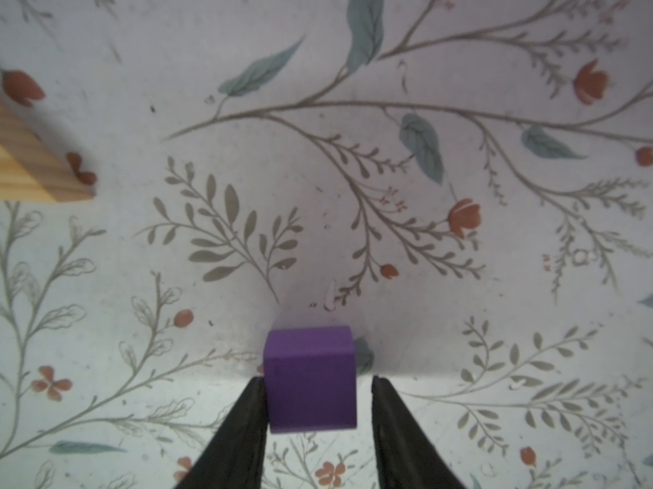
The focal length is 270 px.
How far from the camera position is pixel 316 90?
8.3 cm

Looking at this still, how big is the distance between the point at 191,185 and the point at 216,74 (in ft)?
0.108

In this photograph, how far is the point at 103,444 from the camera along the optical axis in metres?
0.109

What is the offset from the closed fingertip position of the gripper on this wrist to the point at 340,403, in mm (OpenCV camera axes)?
(8, 0, -5)

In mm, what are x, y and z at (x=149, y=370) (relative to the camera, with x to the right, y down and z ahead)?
(-67, 44, 102)

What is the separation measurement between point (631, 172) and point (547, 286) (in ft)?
0.144

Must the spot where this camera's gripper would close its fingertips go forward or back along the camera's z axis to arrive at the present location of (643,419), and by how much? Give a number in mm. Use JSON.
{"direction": "forward", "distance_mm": 22}

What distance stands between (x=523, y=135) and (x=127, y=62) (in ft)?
0.410

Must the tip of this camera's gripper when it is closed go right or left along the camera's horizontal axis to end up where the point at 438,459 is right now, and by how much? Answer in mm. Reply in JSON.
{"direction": "right", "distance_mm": 28}

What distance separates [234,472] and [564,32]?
14.4cm

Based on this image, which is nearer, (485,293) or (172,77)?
(172,77)

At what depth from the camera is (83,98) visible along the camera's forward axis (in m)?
0.080

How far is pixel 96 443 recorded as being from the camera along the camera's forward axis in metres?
0.109

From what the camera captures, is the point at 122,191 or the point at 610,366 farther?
the point at 610,366

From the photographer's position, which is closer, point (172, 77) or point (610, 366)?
point (172, 77)

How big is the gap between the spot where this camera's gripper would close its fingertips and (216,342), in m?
0.041

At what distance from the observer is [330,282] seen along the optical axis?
98 mm

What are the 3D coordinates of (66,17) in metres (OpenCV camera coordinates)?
(-0.075, -0.062, 0.075)

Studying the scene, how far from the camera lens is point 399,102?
8.5 centimetres

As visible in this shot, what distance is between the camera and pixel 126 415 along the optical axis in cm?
10.6

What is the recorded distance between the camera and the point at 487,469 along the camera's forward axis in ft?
0.394

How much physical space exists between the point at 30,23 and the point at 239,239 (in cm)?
8.3

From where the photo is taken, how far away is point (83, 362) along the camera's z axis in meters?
0.100

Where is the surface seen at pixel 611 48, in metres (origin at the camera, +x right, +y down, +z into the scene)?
(0.088, -0.057, 0.085)

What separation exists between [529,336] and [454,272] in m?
0.040
